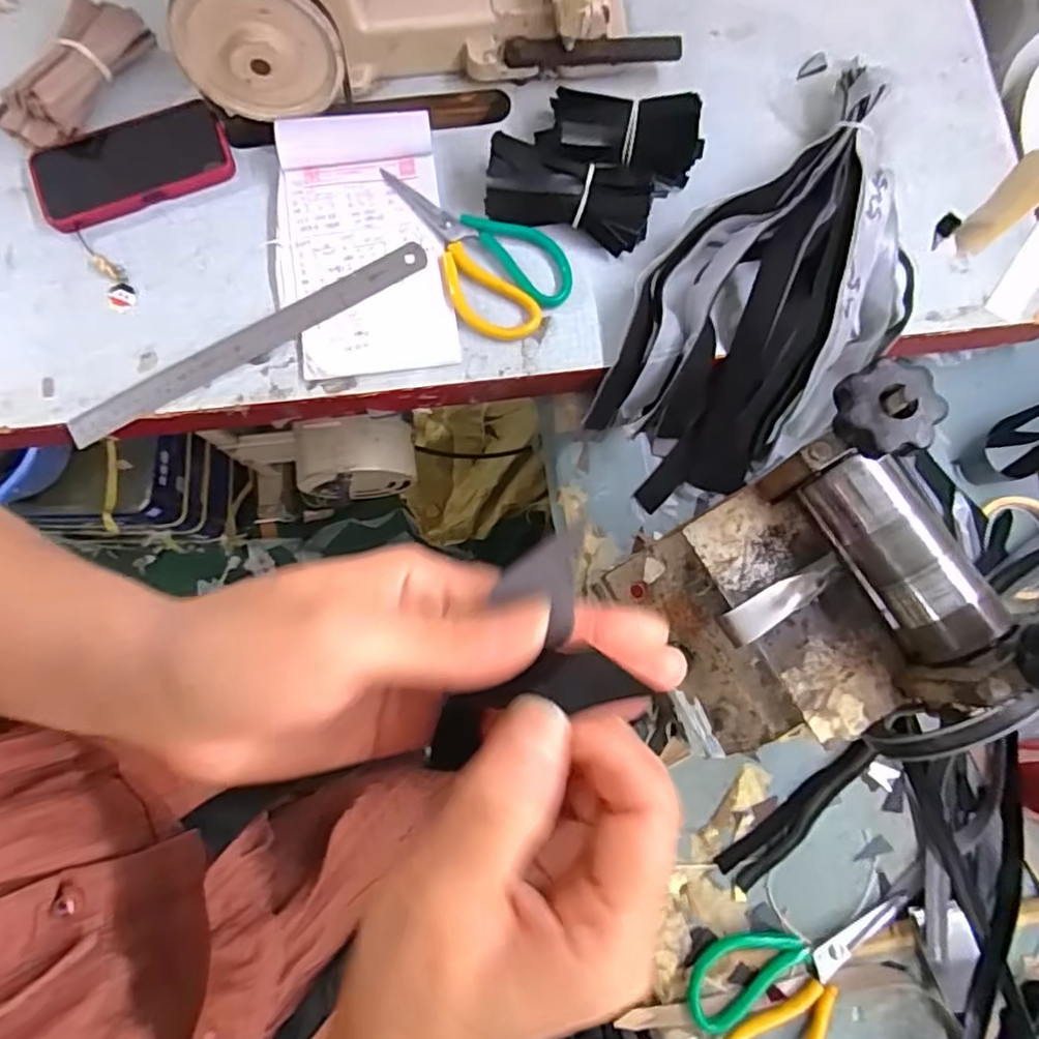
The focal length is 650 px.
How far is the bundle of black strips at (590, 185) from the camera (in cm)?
55.4
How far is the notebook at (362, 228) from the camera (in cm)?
55.7
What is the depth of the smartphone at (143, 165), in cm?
57.4
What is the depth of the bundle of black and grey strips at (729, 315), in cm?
56.7
